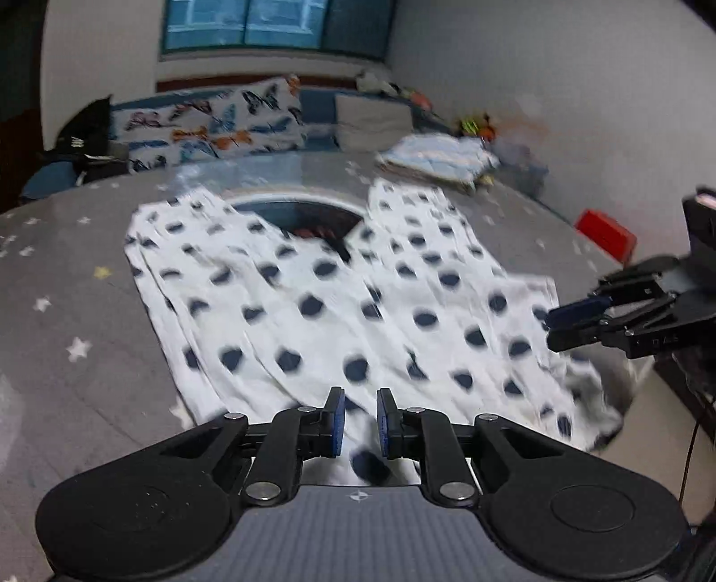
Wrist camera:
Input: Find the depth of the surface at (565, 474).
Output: The camera is 5.5 cm from the surface at (565, 474).
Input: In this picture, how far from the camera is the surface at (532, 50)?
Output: I'd say 140.6 cm.
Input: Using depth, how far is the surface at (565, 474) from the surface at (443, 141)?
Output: About 72.8 cm apart.
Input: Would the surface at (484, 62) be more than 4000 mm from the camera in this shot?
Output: no
